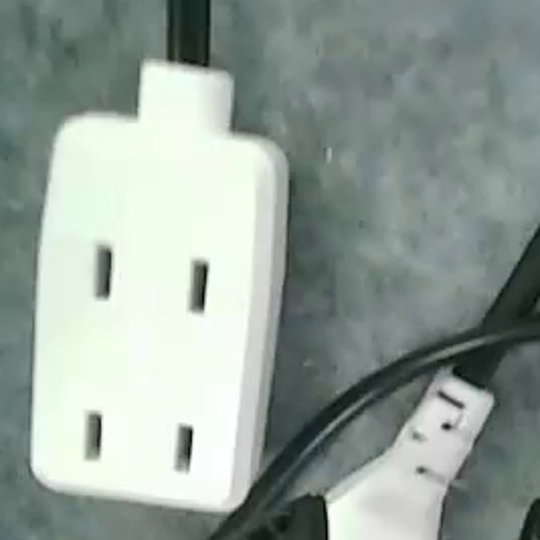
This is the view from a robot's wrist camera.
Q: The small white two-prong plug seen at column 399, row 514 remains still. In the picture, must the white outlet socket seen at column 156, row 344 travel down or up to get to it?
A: down
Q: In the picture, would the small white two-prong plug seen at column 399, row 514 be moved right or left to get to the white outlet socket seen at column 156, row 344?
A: left
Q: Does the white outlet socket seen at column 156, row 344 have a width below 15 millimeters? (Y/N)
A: N
